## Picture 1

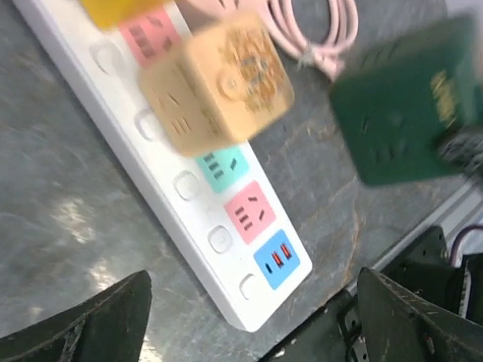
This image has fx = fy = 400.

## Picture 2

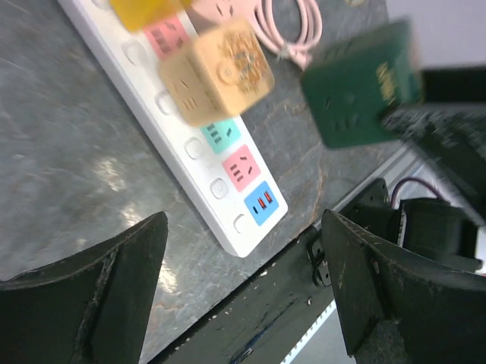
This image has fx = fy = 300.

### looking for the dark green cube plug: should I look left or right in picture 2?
right

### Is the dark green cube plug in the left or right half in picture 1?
right

